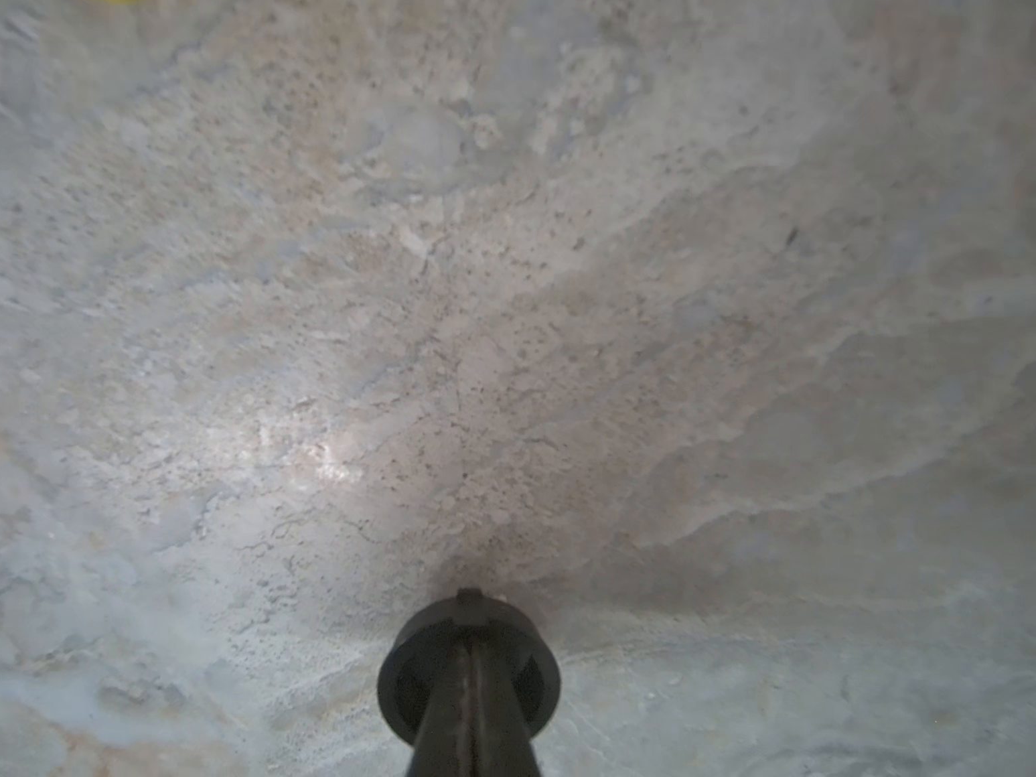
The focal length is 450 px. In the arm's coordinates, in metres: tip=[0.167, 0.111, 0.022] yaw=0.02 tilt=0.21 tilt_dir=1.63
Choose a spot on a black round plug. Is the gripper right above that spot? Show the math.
Black round plug: pixel (403, 677)
Spot straight below the gripper: (472, 623)
Error right in the picture ≈ -0.015 m
Error up in the picture ≈ -0.007 m
Picture right, in the arm's axes = (cos(yaw), sin(yaw)) = (cos(0.02), sin(0.02)) = (1.000, 0.020)
Picture up, in the arm's axes = (-sin(yaw), cos(yaw)) = (-0.020, 1.000)
Move = error right × picture right + error up × picture up = -0.015 × (1.000, 0.020) + (-0.007) × (-0.020, 1.000) = (-0.015, -0.007) m
New position = tip + move = (0.167, 0.111) + (-0.015, -0.007) = (0.152, 0.104) m
Distance to move = √((-0.015)² + (-0.007)²) = 0.017 m
Lined up (within 0.02 m)? 0.017 < 0.02, so yes
